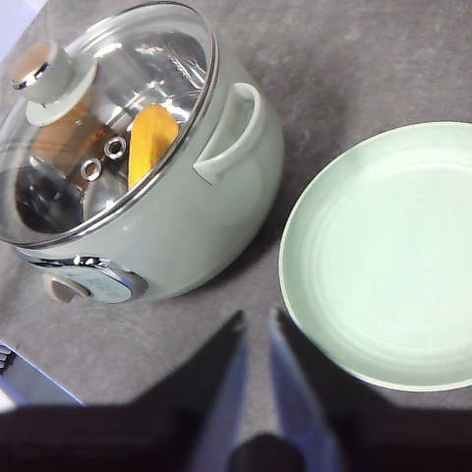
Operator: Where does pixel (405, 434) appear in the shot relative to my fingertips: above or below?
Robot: Below
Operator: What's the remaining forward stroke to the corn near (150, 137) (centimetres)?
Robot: Approx. 28.0 centimetres
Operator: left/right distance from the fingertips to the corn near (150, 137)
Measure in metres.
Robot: Left by 0.095 metres
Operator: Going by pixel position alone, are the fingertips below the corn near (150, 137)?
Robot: Yes
